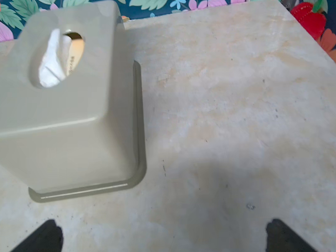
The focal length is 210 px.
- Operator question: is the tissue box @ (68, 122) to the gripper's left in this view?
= Yes
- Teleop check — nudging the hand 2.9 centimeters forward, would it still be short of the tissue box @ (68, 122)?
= Yes
